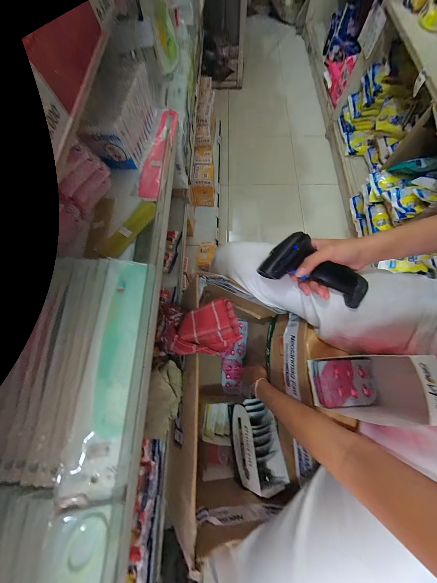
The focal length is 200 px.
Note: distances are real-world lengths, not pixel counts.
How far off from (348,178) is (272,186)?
403 mm

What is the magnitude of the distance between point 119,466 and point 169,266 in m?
0.453

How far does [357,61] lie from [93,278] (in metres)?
1.942

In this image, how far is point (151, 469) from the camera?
426 mm

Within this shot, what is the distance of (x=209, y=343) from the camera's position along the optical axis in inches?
13.58

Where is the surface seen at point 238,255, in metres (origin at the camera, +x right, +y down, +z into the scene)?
(0.040, -0.072, 0.412)

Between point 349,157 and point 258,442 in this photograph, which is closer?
point 258,442

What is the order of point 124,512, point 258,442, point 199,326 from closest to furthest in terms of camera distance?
point 124,512 < point 199,326 < point 258,442

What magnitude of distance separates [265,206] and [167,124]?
1044 millimetres

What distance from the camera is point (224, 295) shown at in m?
0.534

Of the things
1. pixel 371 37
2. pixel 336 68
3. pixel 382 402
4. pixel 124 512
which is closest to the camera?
pixel 124 512

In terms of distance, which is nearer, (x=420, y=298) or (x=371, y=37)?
(x=420, y=298)

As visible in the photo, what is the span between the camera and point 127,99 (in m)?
0.332

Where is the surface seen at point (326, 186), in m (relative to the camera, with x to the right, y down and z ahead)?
(0.624, -0.610, 1.184)

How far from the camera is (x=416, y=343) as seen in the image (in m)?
0.323

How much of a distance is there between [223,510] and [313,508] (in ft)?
0.568

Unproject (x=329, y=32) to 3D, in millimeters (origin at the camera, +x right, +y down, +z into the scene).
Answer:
(899, -2090, 1655)

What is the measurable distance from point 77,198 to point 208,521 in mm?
555

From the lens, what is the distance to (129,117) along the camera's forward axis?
13.28 inches

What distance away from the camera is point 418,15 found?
80.6cm

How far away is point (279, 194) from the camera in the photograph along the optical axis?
1.258 m

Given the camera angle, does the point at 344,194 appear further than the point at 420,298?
Yes

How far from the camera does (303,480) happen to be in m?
0.438
